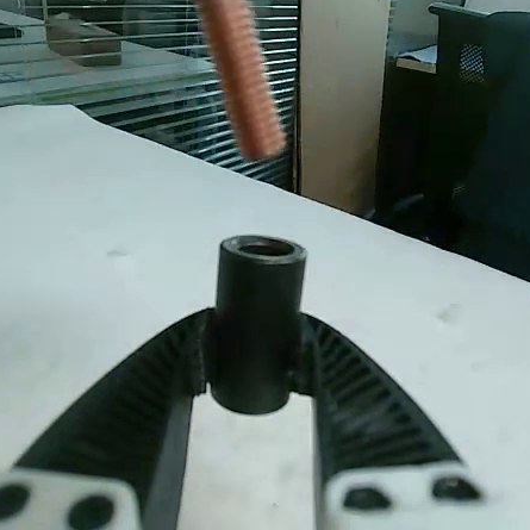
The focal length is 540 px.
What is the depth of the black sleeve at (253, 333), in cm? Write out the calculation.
Real size ≈ 4.1 cm
Endpoints: (249, 415), (258, 236)
Size in the image = √((258 - 249)² + (415 - 236)²) = 179 px
Distance from the camera = focal length · real size / size in the image = 540 · 4.1 / 179 = 12.4 cm
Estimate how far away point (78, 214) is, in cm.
45.7
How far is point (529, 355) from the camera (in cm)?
34.2
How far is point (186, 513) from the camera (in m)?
0.230
